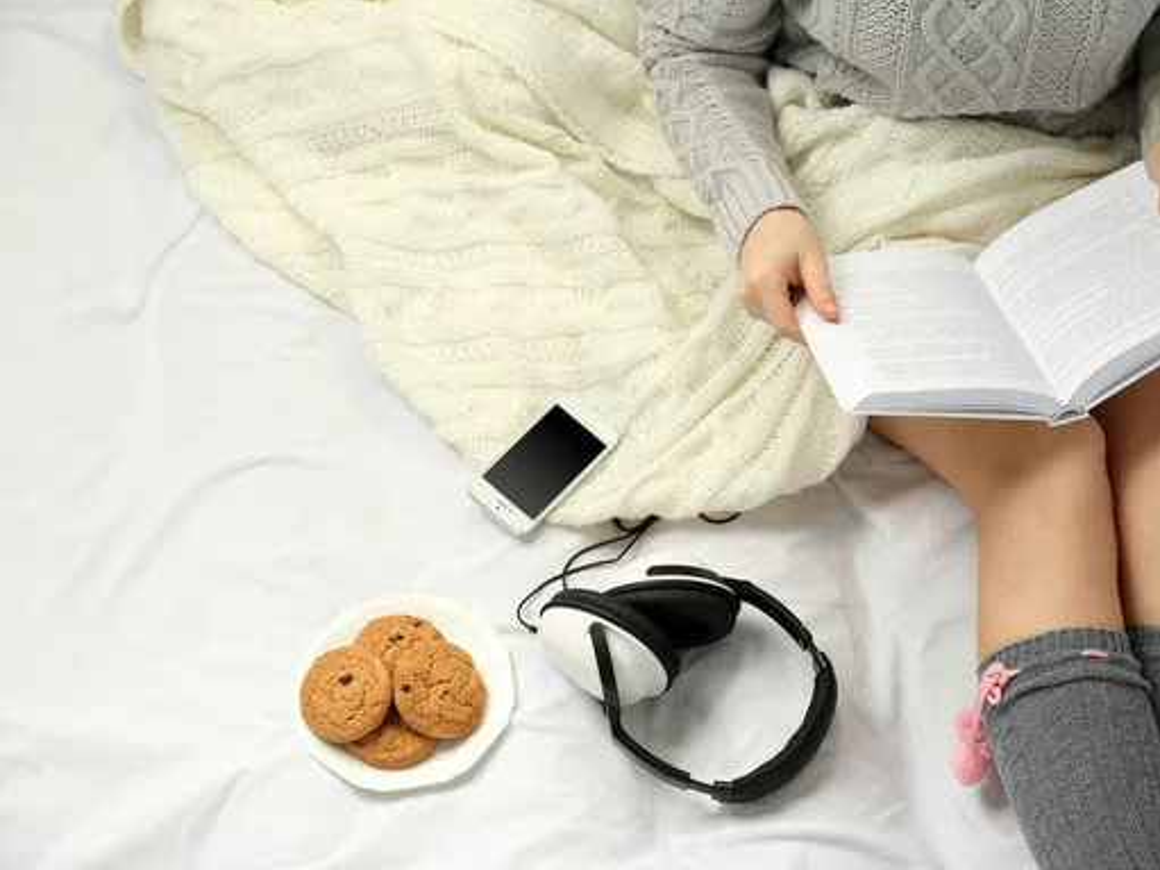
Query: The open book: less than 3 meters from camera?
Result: yes
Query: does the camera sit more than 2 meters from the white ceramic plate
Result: no
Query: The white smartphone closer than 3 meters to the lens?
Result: yes
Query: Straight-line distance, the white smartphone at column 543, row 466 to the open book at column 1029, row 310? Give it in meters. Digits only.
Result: 0.39
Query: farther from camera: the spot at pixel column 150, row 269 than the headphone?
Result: yes
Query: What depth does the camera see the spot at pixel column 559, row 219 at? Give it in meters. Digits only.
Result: 1.63
